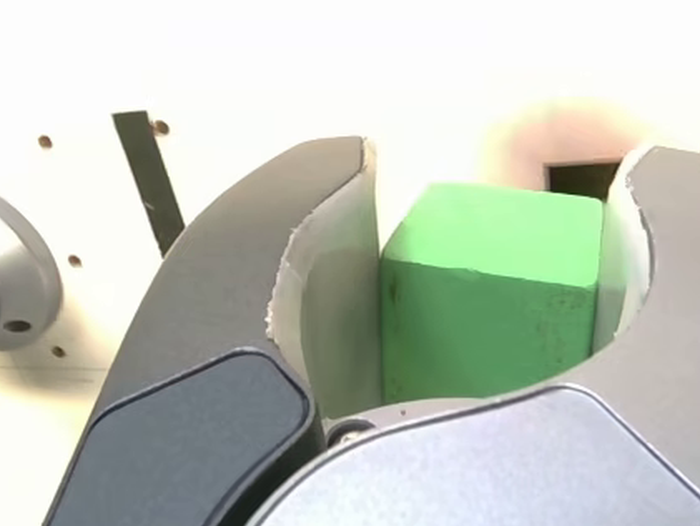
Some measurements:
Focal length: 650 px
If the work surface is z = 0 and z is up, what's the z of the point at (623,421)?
approx. 208 mm
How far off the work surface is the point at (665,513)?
approx. 216 mm
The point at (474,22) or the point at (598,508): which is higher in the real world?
the point at (598,508)
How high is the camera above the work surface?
approx. 254 mm
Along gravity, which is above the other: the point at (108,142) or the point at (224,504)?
the point at (224,504)
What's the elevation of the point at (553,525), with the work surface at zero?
approx. 218 mm
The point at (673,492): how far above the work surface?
approx. 214 mm
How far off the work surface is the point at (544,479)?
approx. 214 mm
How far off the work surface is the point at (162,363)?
approx. 202 mm
